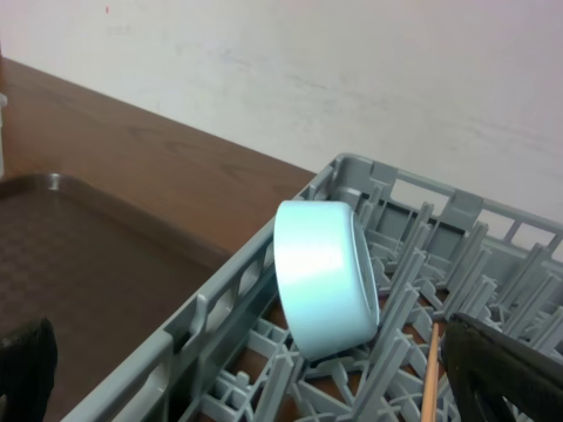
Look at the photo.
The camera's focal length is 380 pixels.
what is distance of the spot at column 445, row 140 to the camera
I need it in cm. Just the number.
55.4
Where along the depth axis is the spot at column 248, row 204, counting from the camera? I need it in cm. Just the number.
50.7
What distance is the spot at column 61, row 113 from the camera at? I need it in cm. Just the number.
63.4
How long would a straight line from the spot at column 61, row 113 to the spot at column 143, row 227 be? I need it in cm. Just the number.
38.1
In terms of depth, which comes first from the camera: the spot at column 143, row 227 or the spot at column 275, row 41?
spot at column 143, row 227
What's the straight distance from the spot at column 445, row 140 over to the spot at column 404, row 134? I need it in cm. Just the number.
5.5
